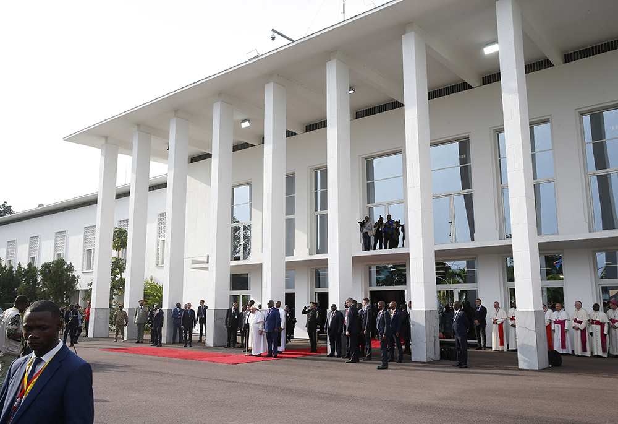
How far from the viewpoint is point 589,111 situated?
56.1 ft

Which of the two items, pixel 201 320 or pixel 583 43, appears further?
pixel 201 320

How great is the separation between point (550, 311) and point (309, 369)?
29.2 feet

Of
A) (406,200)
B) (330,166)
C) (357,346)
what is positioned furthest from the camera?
(406,200)

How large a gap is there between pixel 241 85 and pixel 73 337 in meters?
11.8

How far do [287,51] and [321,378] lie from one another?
11.3m

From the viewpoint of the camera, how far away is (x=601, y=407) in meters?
7.52

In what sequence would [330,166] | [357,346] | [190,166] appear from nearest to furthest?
[357,346], [330,166], [190,166]

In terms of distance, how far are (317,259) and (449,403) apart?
46.7 ft

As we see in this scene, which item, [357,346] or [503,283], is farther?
[503,283]

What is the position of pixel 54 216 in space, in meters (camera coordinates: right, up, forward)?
(-20.57, -0.40, 40.38)

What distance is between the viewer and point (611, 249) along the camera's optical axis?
53.7 ft

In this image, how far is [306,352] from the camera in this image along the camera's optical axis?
16.5 meters

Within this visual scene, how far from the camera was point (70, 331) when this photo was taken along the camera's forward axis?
18531 millimetres

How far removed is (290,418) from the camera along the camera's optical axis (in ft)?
22.6

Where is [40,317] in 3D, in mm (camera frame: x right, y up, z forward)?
(-1525, -600, 2834)

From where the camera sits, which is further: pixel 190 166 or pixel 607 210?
pixel 190 166

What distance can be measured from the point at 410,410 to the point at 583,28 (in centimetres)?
1439

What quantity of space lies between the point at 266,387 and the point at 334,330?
570 centimetres

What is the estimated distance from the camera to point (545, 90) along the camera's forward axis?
17.8 metres

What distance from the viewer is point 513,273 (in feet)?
60.2

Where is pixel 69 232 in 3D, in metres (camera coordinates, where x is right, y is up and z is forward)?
(-18.56, -1.58, 38.69)

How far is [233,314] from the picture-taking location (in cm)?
1764
